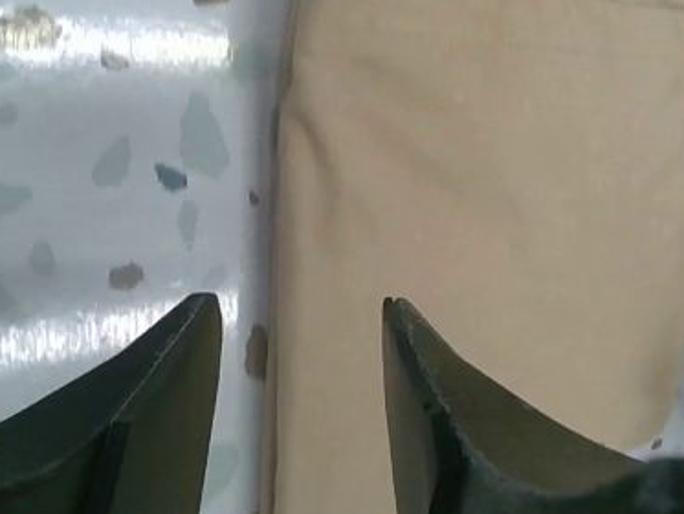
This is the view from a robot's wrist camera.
- Which lies at the greater depth: the spot at pixel (92, 120) or the spot at pixel (314, 450)?
- the spot at pixel (314, 450)
- i need the depth for the spot at pixel (578, 89)
Round it.
- 0.30 m
- Relative to the camera, is the spot at pixel (507, 98) farther off than the spot at pixel (369, 50)? Answer yes or no.
- yes
- Which is nearest the camera out of the spot at pixel (512, 133) and the spot at pixel (215, 85)?
- the spot at pixel (215, 85)
